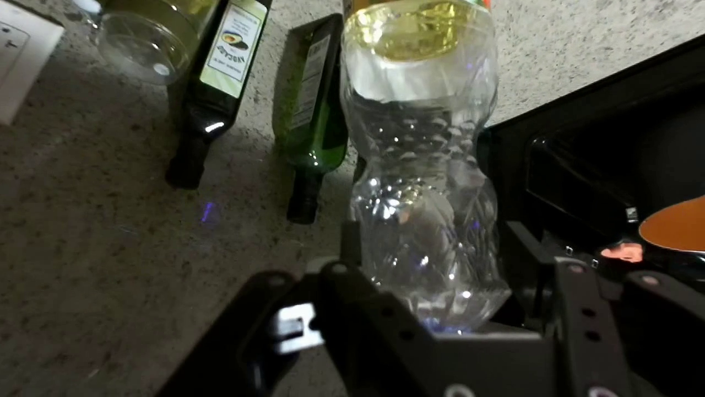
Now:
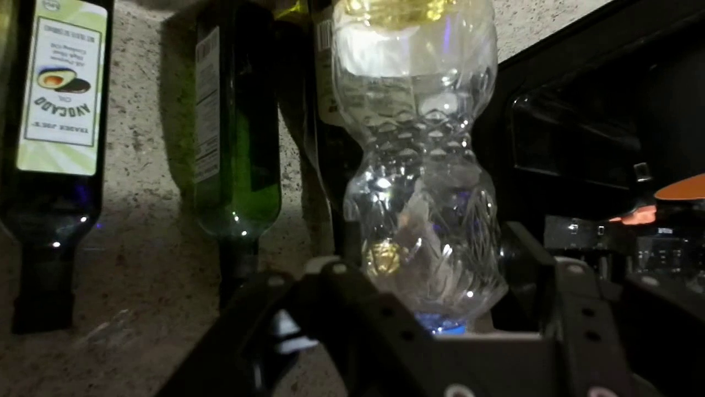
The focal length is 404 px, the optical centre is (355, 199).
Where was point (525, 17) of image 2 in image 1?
[548, 75]
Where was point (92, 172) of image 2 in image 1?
[237, 96]
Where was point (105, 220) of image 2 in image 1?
[226, 139]
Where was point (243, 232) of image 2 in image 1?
[316, 163]
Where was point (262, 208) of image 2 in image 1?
[331, 154]
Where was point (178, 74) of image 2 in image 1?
[291, 64]
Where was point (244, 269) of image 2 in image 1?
[310, 190]
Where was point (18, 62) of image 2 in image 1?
[215, 23]
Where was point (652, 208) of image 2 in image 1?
[638, 247]
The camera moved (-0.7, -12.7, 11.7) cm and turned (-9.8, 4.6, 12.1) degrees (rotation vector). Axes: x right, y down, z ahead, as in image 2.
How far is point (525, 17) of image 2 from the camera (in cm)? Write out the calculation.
Match in image 1: (548, 75)
Lens distortion: small
Corrected for the turn = (548, 75) rotated by (9.8, -4.6, -12.1) degrees = (484, -37)
Disparity in y = -37 - 17 = -54 px
Pixels from centre = -37 - 199 = -236 px
Depth = (focal length * move down - pixels from centre * move ahead) / disparity = (404 * (-12.7) - (-236) * 11.7) / (-54) = (-5130.8 - (-2761.2)) / (-54) = -2369.6 / (-54) = 43.9 cm
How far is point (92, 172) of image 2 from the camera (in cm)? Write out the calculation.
Match in image 1: (237, 96)
Lens distortion: small
Corrected for the turn = (237, 96) rotated by (9.8, -4.6, -12.1) degrees = (165, 48)
Disparity in y = 48 - 172 = -124 px
Pixels from centre = 48 - 199 = -151 px
Depth = (focal length * move down - pixels from centre * move ahead) / disparity = (404 * (-12.7) - (-151) * 11.7) / (-124) = (-5130.8 - (-1766.7)) / (-124) = -3364.1 / (-124) = 27.1 cm
